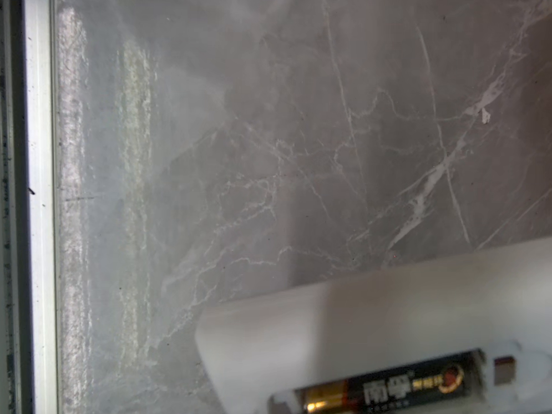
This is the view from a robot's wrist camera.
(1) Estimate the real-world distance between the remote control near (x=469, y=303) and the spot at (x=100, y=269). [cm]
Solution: 15
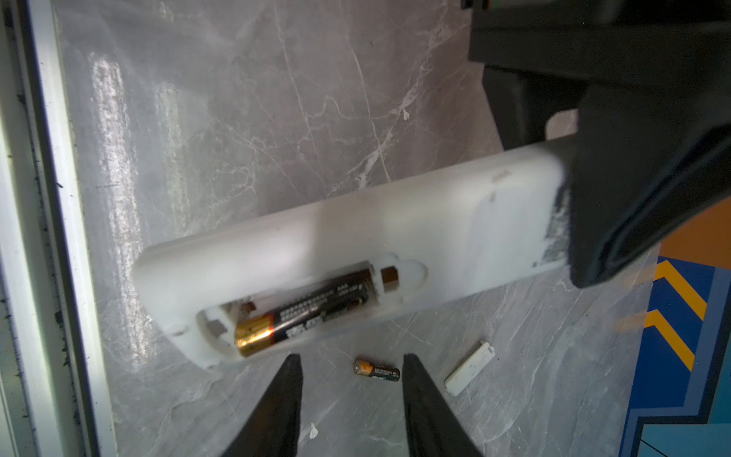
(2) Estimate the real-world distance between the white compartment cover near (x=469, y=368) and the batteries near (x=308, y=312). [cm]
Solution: 25
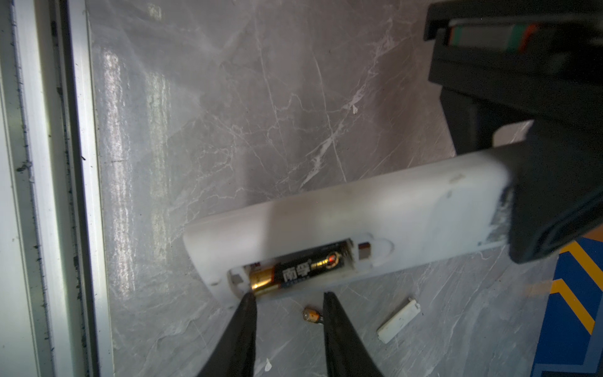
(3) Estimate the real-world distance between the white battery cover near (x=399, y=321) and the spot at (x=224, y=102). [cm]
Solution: 30
